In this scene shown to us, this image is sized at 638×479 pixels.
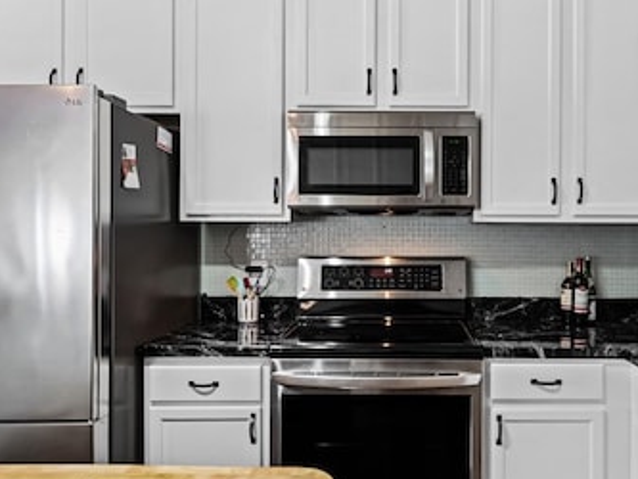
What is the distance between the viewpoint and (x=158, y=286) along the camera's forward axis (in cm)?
293

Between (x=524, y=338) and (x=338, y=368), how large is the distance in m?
0.73

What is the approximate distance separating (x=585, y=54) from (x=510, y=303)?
3.53 ft

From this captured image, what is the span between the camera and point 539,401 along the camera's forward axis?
2712 millimetres

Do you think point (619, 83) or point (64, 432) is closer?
point (64, 432)

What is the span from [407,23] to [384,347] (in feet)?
4.06

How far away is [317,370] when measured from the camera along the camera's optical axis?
276 centimetres

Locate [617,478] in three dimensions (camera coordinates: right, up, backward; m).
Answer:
(1.03, -0.82, -2.67)

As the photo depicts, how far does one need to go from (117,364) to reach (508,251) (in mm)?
1669

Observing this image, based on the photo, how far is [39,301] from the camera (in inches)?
95.5

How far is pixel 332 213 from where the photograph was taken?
3.27 meters

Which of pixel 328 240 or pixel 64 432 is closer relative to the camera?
pixel 64 432

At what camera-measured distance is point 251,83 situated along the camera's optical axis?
10.2 ft

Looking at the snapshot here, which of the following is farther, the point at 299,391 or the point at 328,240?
the point at 328,240

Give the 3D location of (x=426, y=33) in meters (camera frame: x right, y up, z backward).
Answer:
(0.41, 0.79, -3.02)

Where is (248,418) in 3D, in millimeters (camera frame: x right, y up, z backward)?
(-238, -613, -2776)

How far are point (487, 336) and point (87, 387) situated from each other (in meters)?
1.45

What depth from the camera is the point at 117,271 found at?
2.56 m

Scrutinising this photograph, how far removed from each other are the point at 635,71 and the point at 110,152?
6.32 feet

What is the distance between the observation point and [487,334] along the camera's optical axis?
3.09 meters

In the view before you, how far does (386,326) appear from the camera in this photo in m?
3.24
